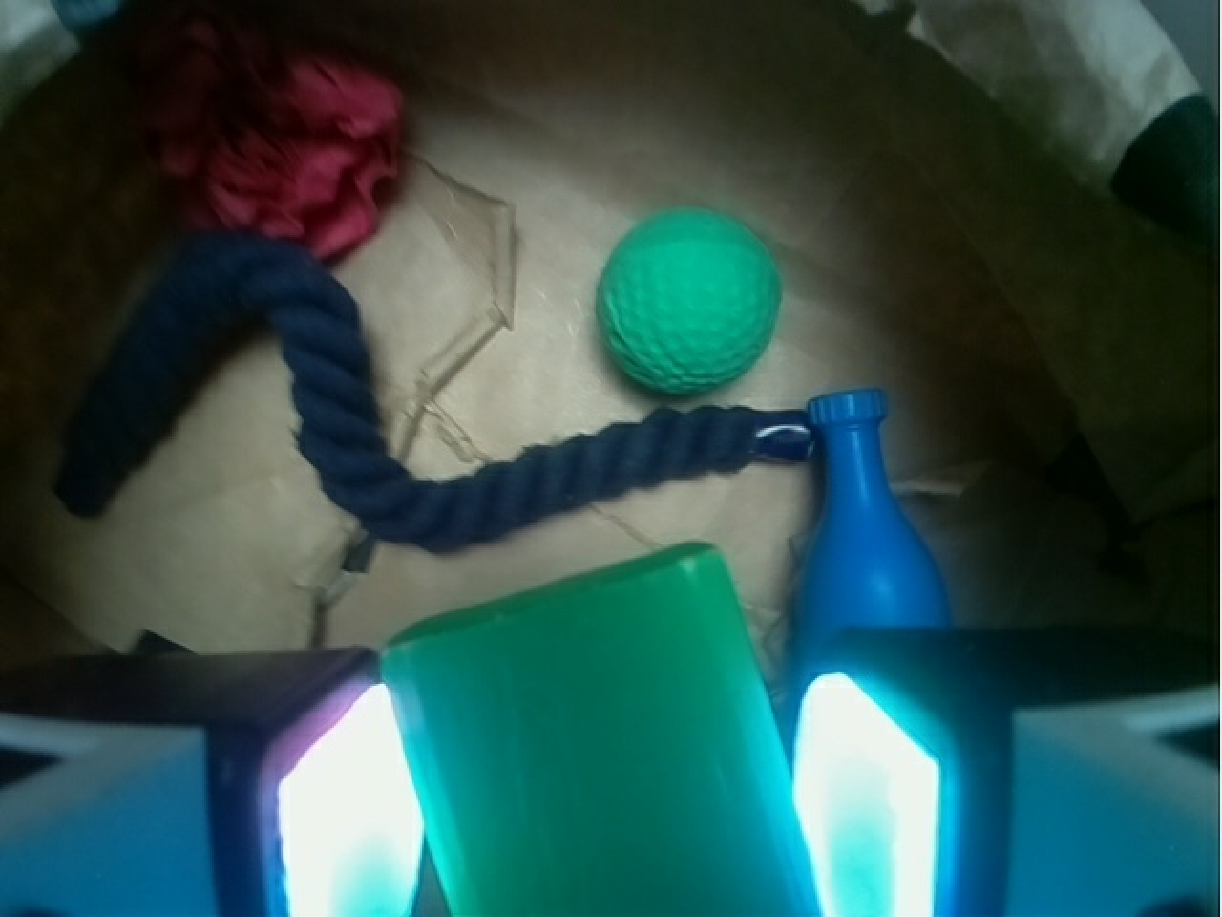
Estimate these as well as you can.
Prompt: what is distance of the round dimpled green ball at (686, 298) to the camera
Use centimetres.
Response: Estimated at 13 cm.

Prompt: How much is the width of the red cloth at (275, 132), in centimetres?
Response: That'd be about 4 cm.

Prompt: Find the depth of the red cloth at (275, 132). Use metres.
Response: Roughly 0.13 m.

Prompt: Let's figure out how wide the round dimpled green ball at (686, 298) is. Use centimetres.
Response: 4 cm or so.

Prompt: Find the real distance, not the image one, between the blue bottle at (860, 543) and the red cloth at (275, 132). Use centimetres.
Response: I get 15 cm.

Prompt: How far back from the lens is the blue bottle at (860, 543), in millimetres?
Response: About 137 mm.

